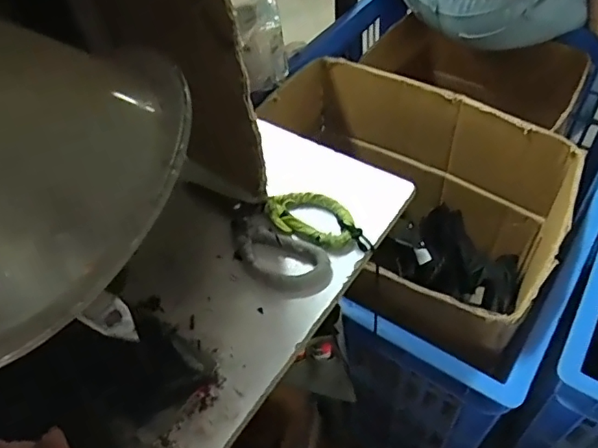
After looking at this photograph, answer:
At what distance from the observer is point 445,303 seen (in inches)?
24.42

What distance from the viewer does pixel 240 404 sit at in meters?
0.41

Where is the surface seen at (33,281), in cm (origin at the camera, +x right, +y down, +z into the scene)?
(-12.5, 2.7, 25.1)

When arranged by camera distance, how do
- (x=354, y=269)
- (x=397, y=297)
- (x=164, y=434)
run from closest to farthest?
(x=164, y=434) → (x=354, y=269) → (x=397, y=297)

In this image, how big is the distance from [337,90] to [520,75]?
47.9 cm

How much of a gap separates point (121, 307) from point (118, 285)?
0.19 meters

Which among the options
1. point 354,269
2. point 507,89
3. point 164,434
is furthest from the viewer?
point 507,89

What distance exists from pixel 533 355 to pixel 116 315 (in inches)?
19.81

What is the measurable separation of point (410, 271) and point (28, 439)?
25.27 inches

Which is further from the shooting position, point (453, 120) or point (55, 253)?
point (453, 120)

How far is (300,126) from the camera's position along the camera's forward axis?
0.91 metres

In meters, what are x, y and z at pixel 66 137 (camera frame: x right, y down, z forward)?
(-0.127, -0.047, 0.291)

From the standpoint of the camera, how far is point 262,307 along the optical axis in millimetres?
464

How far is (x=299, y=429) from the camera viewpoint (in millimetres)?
849

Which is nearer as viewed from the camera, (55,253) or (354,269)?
(55,253)

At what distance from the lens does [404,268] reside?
88.2 cm

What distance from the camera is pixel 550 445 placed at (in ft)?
2.44

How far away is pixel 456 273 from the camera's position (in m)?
0.90

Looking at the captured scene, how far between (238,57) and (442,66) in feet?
3.54

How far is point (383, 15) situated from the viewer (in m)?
1.18

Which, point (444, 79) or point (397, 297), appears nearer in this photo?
point (397, 297)

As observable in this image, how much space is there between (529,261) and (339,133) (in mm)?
433

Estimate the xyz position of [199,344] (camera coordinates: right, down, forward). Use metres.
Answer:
(-0.084, 0.102, 0.445)
